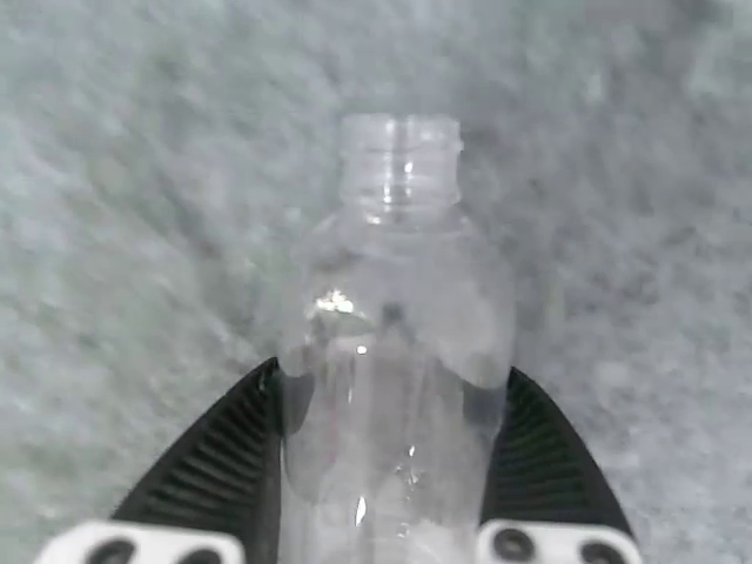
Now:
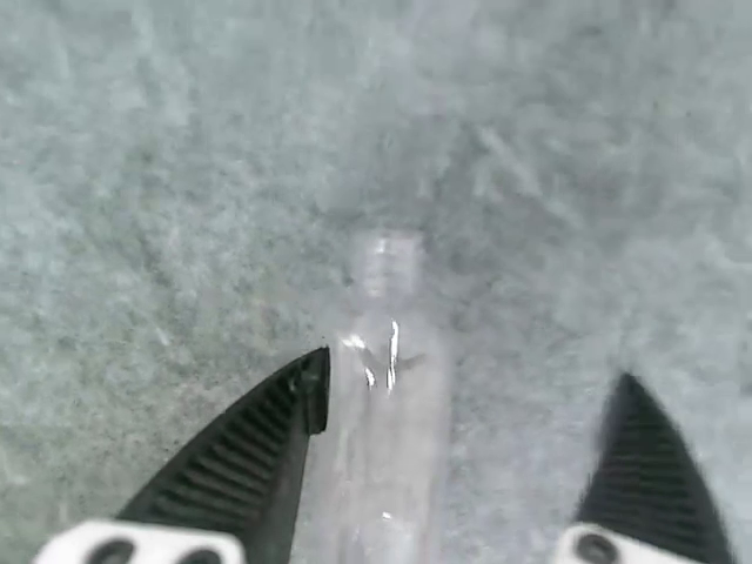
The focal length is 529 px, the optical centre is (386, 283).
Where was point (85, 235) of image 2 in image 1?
[95, 193]
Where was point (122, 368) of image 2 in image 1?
[168, 369]
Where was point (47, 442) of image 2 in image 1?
[86, 464]
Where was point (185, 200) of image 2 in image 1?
[228, 131]
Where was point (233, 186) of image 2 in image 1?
[295, 105]
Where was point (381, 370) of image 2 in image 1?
moved
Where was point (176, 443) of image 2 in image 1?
hidden
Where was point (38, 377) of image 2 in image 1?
[61, 386]
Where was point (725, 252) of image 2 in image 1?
out of view
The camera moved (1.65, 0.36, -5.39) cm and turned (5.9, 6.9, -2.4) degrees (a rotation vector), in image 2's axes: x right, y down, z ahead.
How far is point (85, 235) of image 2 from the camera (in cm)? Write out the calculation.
In image 1: (95, 193)
Lens distortion: small
Corrected for the turn = (95, 193) rotated by (-5.9, -6.9, 2.4) degrees = (14, 229)
Disparity in x = 14 - 85 = -71 px
Pixels from centre = 14 - 386 = -372 px
Depth = (focal length * move right - pixels from centre * move ahead) / disparity = (529 * 1.65 - (-372) * (-5.39)) / (-71) = (872.85 - 2005.08) / (-71) = -1132.23 / (-71) = 15.9 cm
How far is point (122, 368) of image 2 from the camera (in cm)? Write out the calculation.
In image 1: (168, 369)
Lens distortion: small
Corrected for the turn = (168, 369) rotated by (-5.9, -6.9, 2.4) degrees = (78, 422)
Disparity in y = 422 - 368 = 54 px
Pixels from centre = 422 - 283 = 139 px
Depth = (focal length * move down - pixels from centre * move ahead) / disparity = (529 * 0.36 - 139 * (-5.39)) / 54 = (190.44 - (-749.21)) / 54 = 939.65 / 54 = 17.4 cm
